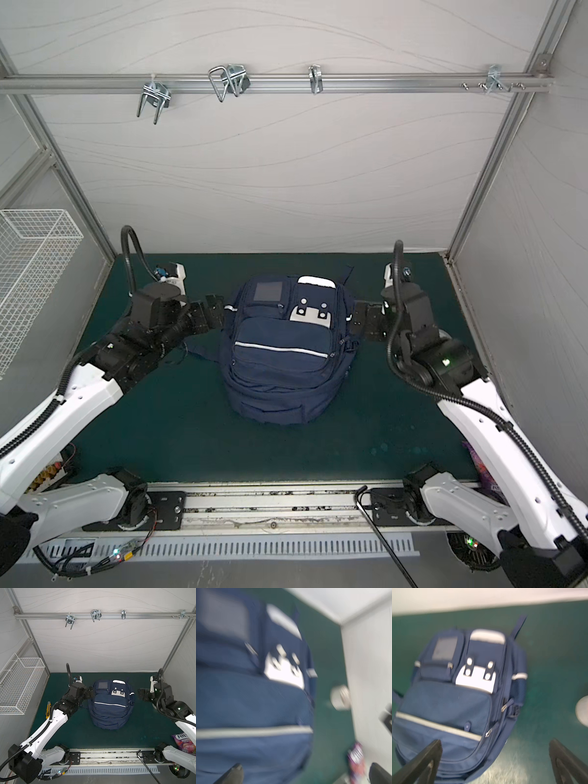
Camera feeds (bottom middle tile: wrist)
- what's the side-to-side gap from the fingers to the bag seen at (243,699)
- 0.111 m left
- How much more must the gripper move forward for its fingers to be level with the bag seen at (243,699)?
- 0.148 m
